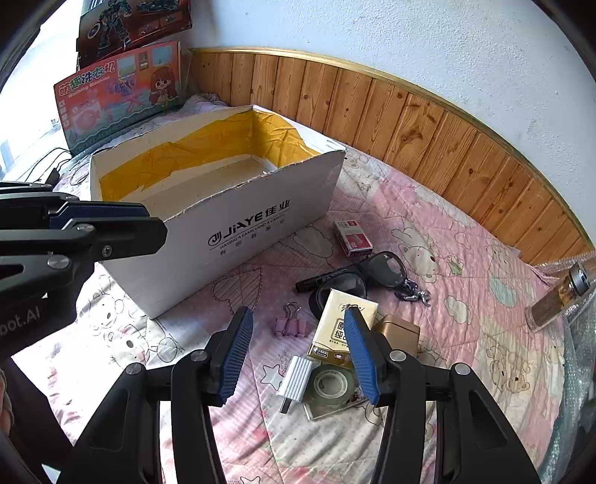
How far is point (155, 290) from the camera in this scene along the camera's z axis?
192 millimetres

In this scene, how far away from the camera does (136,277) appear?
0.532 feet

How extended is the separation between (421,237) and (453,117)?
30.7 cm

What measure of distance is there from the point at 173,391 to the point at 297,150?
1.182 ft

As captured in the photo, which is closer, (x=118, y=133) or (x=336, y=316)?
(x=336, y=316)

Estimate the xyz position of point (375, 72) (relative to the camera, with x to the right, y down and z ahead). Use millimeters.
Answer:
(180, -420, 388)

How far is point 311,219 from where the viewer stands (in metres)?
0.340

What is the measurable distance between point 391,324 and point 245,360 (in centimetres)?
15.5

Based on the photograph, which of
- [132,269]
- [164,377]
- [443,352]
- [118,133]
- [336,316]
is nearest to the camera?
[164,377]

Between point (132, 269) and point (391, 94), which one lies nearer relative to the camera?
point (132, 269)

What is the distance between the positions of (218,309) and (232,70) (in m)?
0.736

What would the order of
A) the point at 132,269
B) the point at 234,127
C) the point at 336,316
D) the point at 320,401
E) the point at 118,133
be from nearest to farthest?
the point at 132,269 → the point at 320,401 → the point at 336,316 → the point at 234,127 → the point at 118,133

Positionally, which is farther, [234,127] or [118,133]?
[118,133]

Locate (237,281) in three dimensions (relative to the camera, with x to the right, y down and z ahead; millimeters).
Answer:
(-74, 35, 270)

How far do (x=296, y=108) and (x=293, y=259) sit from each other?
0.490 meters

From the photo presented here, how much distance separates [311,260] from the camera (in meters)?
0.308

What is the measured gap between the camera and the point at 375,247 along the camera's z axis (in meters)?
0.339

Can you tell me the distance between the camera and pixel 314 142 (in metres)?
0.310

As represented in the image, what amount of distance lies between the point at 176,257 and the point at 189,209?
5.1cm

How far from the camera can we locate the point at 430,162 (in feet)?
1.528

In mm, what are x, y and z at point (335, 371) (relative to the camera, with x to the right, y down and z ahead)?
(38, 123, 211)

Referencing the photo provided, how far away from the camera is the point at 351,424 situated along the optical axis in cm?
18.2

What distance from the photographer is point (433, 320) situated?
273 mm
